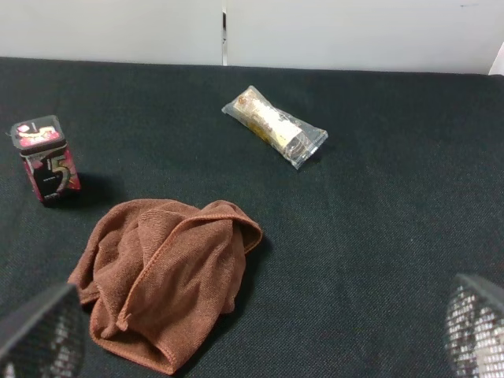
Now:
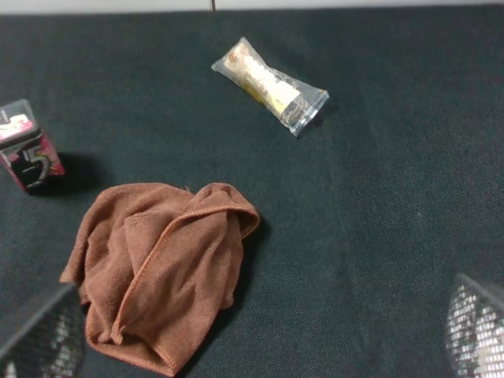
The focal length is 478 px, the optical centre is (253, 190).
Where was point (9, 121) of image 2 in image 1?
[37, 131]
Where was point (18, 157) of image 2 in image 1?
[42, 164]
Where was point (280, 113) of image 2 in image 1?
[283, 147]
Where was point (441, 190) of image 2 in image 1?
[432, 221]
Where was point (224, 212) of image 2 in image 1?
[230, 220]
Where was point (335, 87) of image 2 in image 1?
[332, 132]
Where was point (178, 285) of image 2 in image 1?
[184, 281]
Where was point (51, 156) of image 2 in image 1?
[71, 169]
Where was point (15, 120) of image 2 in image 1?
[43, 130]
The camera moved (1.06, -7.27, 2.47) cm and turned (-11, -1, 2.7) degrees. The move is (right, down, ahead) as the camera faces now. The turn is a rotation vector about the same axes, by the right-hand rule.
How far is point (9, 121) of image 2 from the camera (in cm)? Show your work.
In image 1: (37, 131)
Lens distortion: small
Corrected for the turn = (37, 131) rotated by (11, 1, -2.7) degrees = (33, 46)
Parallax in y = 46 - 121 = -75 px
Pixels from centre = 46 - 190 = -144 px
Depth = (focal length · move down - pixels from centre · move ahead) / parallax = (478 · (-7.27) - (-144) · 2.47) / (-75) = (-3475.06 - (-355.68)) / (-75) = -3119.38 / (-75) = 41.6 cm
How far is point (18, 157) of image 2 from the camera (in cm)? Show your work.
In image 1: (42, 164)
Lens distortion: small
Corrected for the turn = (42, 164) rotated by (11, 1, -2.7) degrees = (43, 81)
Parallax in y = 81 - 157 = -76 px
Pixels from centre = 81 - 190 = -109 px
Depth = (focal length · move down - pixels from centre · move ahead) / parallax = (478 · (-7.27) - (-109) · 2.47) / (-76) = (-3475.06 - (-269.23)) / (-76) = -3205.83 / (-76) = 42.2 cm
